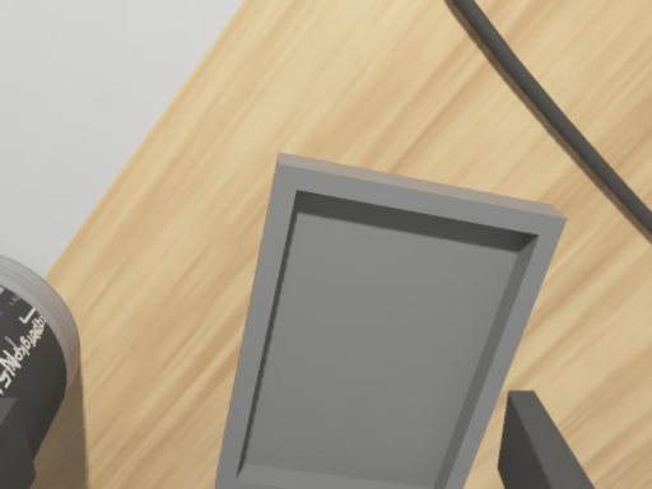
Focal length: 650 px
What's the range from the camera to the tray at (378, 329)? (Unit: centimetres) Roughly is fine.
I'd say 21 cm.
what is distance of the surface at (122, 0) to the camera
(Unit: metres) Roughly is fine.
Roughly 0.17 m.
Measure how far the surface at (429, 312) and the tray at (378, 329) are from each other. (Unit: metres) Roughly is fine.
0.02 m or so.
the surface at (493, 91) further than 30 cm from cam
no
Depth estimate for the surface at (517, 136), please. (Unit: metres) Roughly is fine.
Roughly 0.19 m from the viewpoint.
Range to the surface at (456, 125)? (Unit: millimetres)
The camera is 192 mm from the surface at (456, 125).
